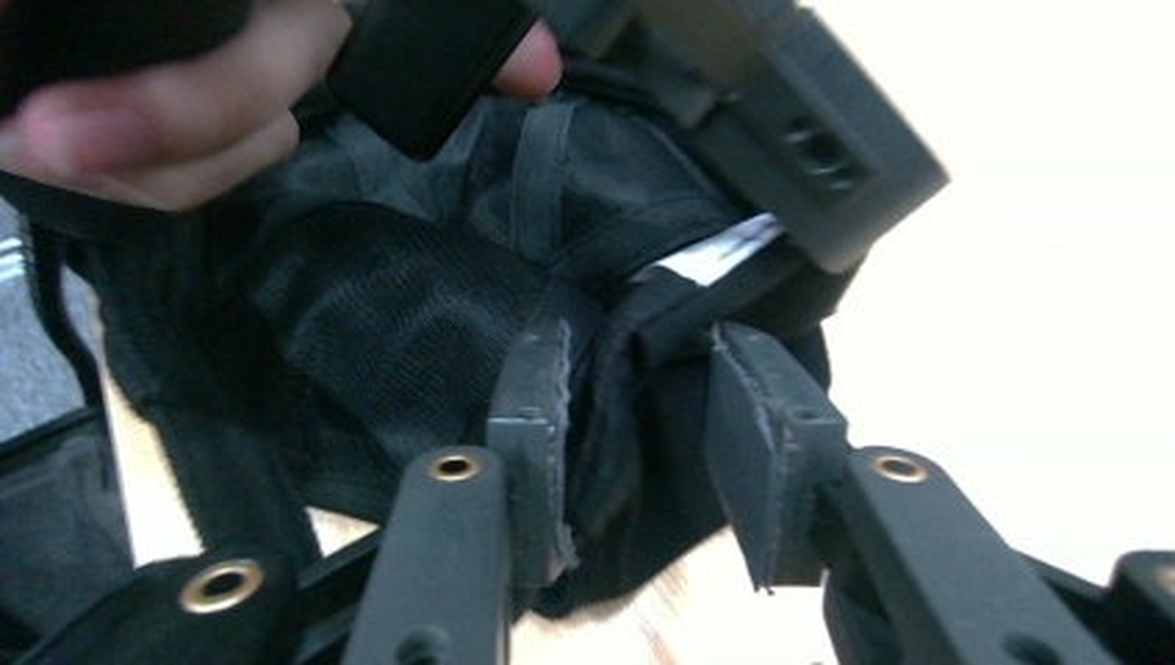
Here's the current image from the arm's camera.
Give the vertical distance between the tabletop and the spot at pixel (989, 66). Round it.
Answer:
About 0cm.
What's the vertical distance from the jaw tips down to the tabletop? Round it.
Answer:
About 4cm.
